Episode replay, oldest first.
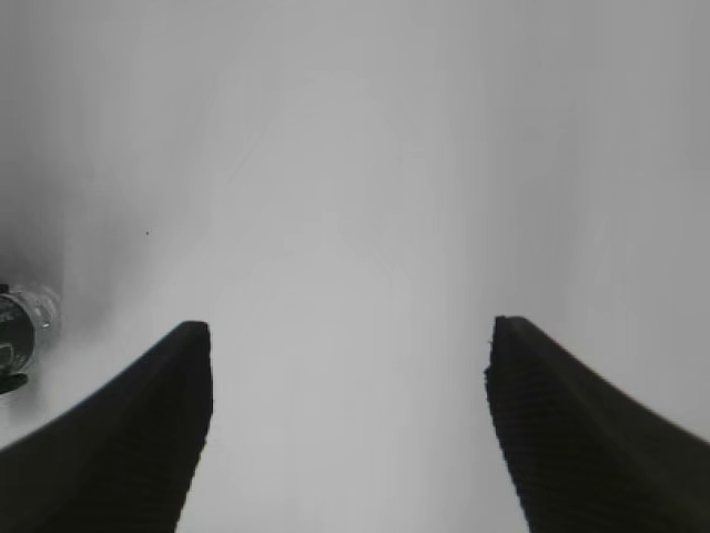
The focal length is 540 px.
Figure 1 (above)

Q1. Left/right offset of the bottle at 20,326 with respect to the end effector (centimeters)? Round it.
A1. Left 21 cm.

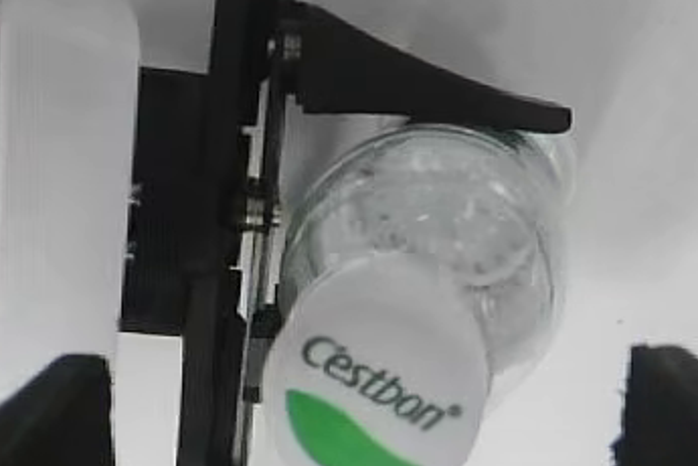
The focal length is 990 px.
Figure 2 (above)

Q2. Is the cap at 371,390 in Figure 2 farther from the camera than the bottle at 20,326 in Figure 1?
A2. No.

